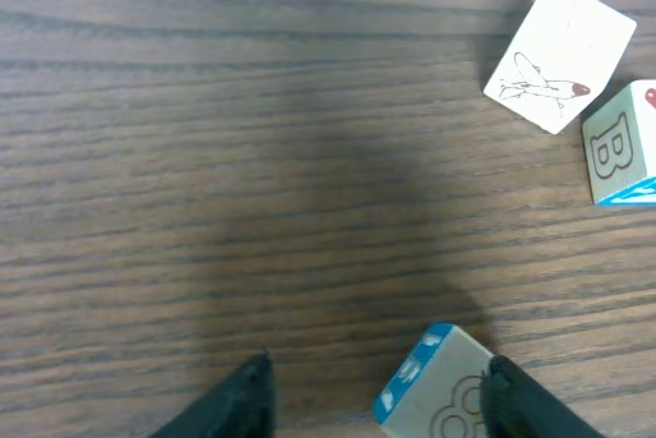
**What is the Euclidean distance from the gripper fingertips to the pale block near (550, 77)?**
Approximately 103 millimeters.

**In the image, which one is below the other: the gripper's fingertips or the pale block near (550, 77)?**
The gripper's fingertips.

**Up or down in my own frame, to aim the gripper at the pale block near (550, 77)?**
Up.

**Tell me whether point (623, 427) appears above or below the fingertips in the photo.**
Below.

